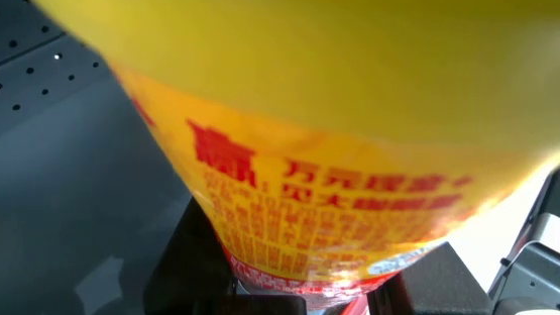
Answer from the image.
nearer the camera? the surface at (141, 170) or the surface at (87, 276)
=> surface at (87, 276)
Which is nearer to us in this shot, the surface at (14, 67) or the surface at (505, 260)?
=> surface at (14, 67)
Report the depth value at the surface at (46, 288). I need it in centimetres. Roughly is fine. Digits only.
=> 20
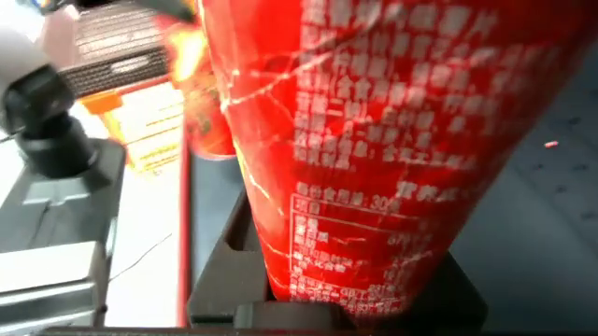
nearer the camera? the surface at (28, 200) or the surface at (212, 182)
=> surface at (212, 182)
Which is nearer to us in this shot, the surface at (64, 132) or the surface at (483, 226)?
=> surface at (483, 226)
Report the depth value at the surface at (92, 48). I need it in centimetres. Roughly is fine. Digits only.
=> 63
